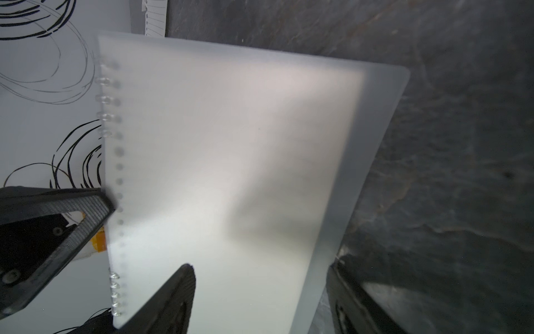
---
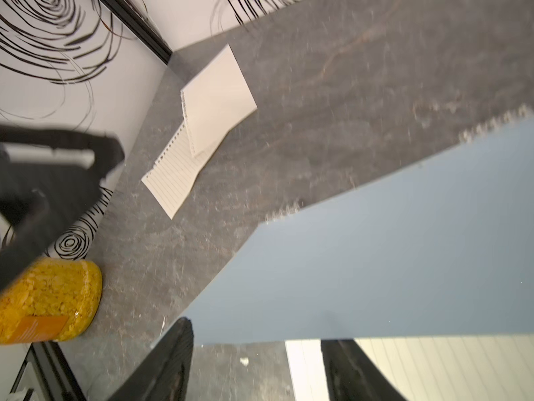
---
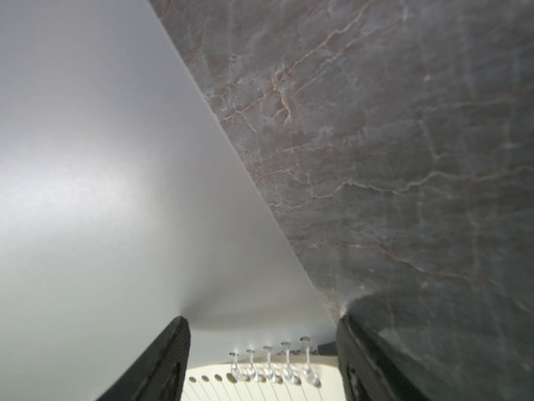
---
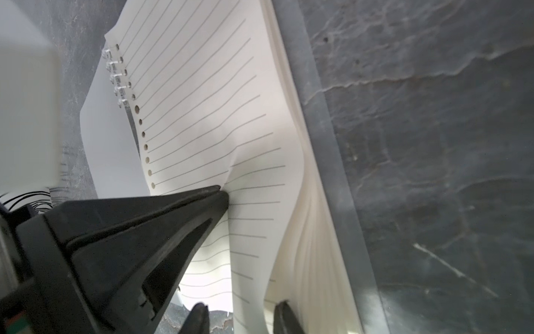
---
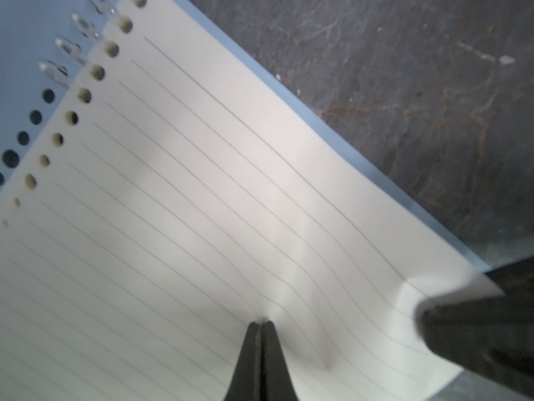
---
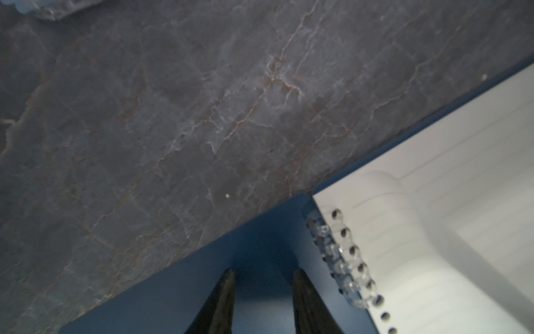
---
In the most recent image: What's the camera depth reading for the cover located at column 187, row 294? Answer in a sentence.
Relative to the camera, the cover located at column 187, row 294 sits at a depth of 10 cm.
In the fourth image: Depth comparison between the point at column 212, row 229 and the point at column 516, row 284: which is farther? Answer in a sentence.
As for the point at column 212, row 229 and the point at column 516, row 284, the farther away is the point at column 212, row 229.
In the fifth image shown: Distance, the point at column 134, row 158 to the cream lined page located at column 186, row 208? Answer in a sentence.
distance from the point at column 134, row 158 to the cream lined page located at column 186, row 208 is roughly 3 cm
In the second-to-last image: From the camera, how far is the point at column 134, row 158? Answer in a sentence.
The image puts the point at column 134, row 158 at a depth of 9 cm.
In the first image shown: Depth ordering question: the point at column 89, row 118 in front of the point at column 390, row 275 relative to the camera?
No.
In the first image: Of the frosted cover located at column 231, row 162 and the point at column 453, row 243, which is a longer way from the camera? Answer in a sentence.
Comparing the point at column 453, row 243 and the frosted cover located at column 231, row 162, the more distant object is the frosted cover located at column 231, row 162.
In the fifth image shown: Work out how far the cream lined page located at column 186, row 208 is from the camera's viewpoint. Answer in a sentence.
The cream lined page located at column 186, row 208 sits 9 cm from the camera.
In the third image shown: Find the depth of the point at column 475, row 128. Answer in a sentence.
The depth of the point at column 475, row 128 is 6 cm.
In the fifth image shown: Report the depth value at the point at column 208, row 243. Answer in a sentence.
Along the camera's viewing axis, the point at column 208, row 243 is 9 cm out.
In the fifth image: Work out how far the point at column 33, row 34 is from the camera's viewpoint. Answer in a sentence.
The range from the camera to the point at column 33, row 34 is 8 cm.
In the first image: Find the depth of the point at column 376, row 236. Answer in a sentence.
The camera sees the point at column 376, row 236 at a depth of 8 cm.
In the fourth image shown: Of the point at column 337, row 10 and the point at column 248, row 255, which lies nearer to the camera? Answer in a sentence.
Measured from the camera, the closer of the point at column 337, row 10 and the point at column 248, row 255 is the point at column 337, row 10.
